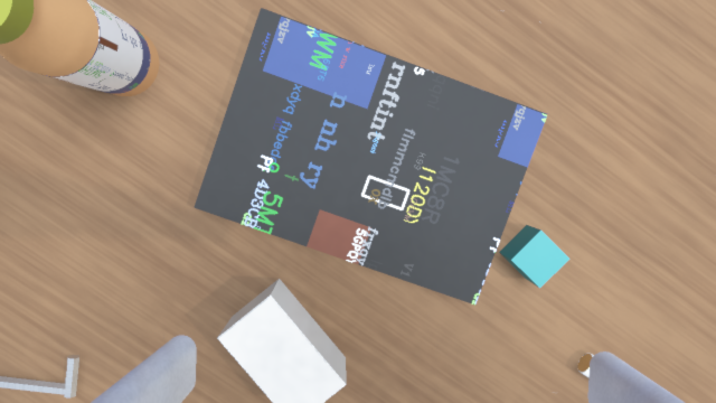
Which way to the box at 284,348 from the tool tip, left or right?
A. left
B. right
A

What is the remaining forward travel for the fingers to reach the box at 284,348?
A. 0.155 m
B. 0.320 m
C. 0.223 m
A

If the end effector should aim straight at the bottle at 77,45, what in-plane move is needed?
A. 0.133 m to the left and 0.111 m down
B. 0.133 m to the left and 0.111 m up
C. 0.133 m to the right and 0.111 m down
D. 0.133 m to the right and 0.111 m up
B

